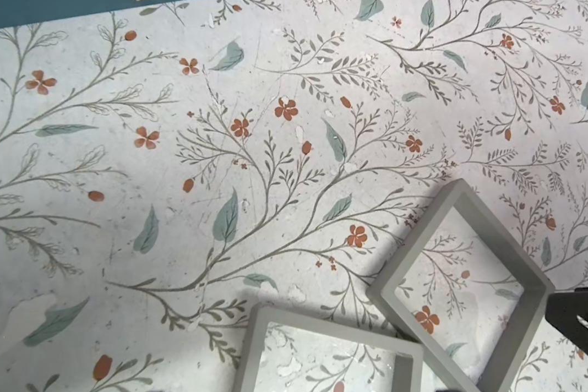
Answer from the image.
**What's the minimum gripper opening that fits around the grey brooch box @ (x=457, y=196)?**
125 millimetres.

